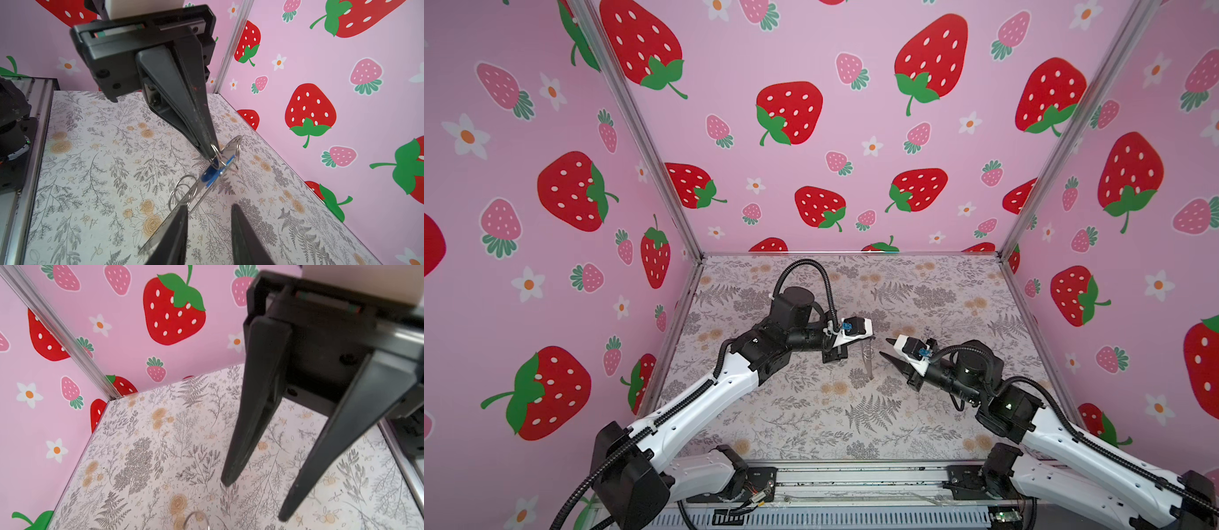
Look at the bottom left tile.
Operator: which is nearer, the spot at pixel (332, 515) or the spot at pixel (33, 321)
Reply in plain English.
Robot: Of the spot at pixel (332, 515) and the spot at pixel (33, 321), nearest the camera position is the spot at pixel (332, 515).
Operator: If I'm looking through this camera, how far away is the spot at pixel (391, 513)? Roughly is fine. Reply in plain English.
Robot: The camera sees the spot at pixel (391, 513) at a depth of 301 mm.
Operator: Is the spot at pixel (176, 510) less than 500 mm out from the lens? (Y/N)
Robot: Y
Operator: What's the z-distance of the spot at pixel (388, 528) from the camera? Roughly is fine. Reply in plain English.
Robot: The spot at pixel (388, 528) sits 290 mm from the camera.
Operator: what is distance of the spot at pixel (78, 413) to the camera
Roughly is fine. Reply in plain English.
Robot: In this image, the depth of the spot at pixel (78, 413) is roughly 712 mm.
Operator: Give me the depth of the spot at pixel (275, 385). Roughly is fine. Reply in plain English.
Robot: From where the picture was taken, the spot at pixel (275, 385) is about 134 mm away.
